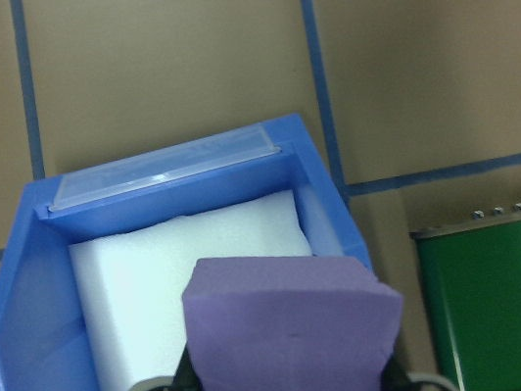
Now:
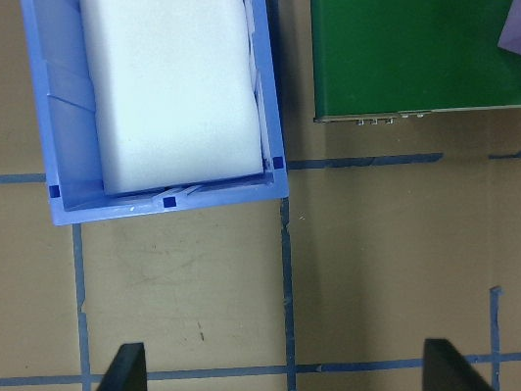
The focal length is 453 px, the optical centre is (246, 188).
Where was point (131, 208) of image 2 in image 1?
out of view
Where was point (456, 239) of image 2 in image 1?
out of view
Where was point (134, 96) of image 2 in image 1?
out of view
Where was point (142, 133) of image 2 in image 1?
out of view
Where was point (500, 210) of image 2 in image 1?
out of view
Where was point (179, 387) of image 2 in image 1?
out of view
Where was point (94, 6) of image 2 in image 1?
[107, 319]
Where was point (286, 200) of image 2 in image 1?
out of view
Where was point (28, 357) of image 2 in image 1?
out of view
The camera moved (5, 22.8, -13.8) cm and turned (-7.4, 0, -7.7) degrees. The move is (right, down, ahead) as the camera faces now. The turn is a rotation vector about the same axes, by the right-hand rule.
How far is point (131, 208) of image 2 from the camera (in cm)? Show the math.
Same point in image 1: out of view, so can't triangulate
Depth ≈ 37.5 cm
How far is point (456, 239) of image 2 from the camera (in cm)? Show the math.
Same point in image 1: out of view, so can't triangulate
Depth ≈ 51.9 cm
